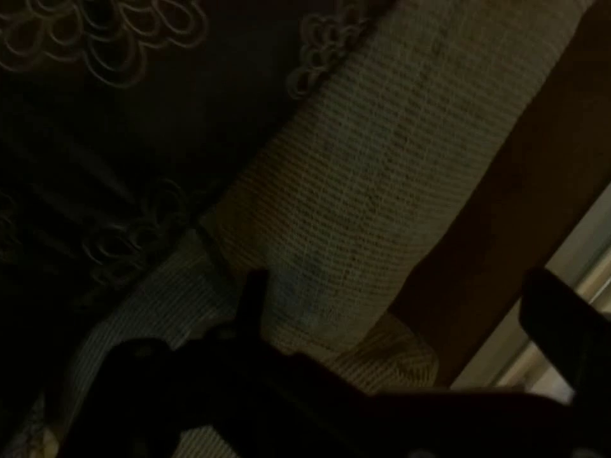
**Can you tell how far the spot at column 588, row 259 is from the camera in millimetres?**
approx. 633 millimetres

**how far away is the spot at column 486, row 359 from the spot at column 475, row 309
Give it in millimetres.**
approx. 69 millimetres

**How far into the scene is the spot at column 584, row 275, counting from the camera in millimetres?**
approx. 638 millimetres

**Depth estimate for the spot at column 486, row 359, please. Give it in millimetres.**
approx. 650 millimetres

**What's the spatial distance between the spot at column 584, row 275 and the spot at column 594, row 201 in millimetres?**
approx. 102 millimetres

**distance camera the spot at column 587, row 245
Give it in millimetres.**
approx. 630 millimetres

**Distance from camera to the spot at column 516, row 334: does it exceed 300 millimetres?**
yes

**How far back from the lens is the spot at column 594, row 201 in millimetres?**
approx. 622 millimetres

